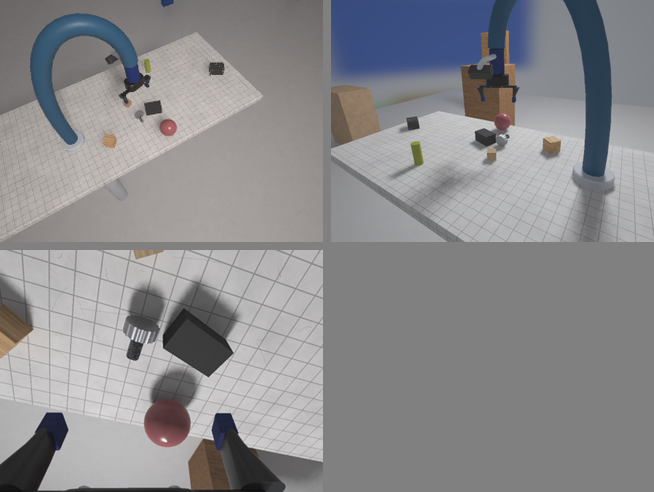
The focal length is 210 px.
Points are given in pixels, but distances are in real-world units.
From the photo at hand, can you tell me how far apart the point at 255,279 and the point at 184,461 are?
2.052m

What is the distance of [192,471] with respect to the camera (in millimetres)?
1873

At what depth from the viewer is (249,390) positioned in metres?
0.307

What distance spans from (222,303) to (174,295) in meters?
0.054

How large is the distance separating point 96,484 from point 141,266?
2.523 metres

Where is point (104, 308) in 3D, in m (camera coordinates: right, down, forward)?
(-0.065, -0.072, 0.239)

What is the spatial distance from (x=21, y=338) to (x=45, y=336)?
0.030 meters

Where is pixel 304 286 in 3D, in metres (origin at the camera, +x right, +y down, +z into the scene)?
(0.154, -0.091, 0.226)

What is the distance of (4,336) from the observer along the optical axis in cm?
21.8

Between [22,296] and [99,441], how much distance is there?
180.1cm

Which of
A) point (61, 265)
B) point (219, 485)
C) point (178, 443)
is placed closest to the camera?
point (61, 265)

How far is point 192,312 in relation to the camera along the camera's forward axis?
24.2 cm

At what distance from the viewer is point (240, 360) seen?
0.911ft

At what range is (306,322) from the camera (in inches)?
9.78

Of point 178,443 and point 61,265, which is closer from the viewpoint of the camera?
point 61,265

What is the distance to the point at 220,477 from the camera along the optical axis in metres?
1.554

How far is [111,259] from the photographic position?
0.695 feet

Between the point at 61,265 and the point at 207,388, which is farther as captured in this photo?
the point at 207,388

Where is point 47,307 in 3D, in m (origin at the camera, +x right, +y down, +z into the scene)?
(-0.128, -0.072, 0.239)

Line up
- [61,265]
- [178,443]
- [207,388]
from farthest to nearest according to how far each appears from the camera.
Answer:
[207,388]
[178,443]
[61,265]

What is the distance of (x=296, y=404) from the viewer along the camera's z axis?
0.323 metres

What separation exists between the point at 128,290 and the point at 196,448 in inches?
73.68

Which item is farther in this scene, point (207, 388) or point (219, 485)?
point (219, 485)
